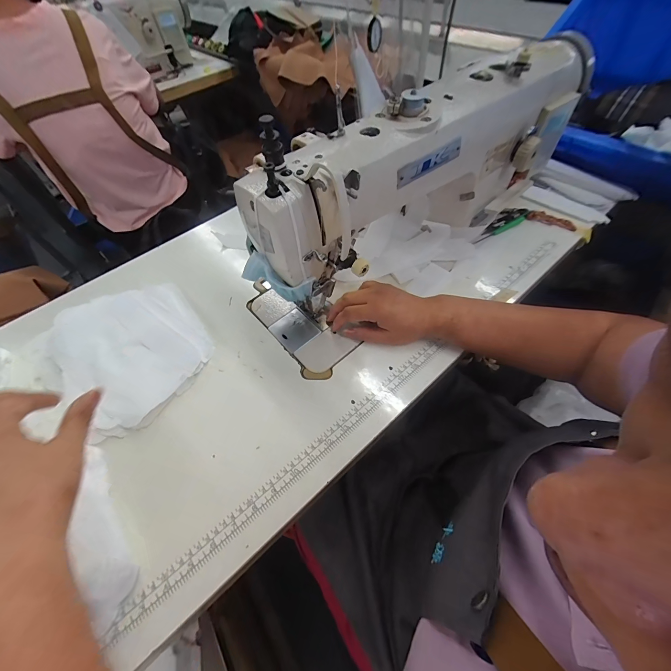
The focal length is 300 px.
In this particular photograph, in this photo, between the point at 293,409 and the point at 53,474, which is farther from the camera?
the point at 293,409

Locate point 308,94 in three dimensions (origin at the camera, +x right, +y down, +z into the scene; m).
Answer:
(-0.086, -0.782, 0.990)

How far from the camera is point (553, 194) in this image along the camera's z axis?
1.904ft

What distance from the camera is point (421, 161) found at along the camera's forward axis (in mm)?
337

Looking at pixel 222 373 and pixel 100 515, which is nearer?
pixel 100 515

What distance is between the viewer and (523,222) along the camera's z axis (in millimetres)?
538

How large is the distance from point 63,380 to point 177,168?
84.0 centimetres

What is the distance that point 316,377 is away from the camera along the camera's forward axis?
413 millimetres

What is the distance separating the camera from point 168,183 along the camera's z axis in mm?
976

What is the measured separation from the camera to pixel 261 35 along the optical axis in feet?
3.629

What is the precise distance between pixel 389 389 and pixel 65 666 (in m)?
0.335

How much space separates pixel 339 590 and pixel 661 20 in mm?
1095

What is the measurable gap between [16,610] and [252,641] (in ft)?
2.589

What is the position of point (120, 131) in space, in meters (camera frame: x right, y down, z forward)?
(-0.559, -0.529, 0.790)

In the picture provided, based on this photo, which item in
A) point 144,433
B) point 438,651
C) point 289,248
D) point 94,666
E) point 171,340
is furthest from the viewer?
point 171,340

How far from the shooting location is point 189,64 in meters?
1.179

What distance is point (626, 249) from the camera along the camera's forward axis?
69.4 cm

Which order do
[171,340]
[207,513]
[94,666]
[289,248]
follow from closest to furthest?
1. [94,666]
2. [289,248]
3. [207,513]
4. [171,340]

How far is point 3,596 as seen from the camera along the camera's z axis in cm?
16.2

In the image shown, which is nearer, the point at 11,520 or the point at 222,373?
the point at 11,520

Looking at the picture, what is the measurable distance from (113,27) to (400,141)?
134.4 centimetres

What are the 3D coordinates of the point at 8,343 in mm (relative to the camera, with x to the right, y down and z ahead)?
(-488, 12, 455)

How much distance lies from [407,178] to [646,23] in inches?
25.21
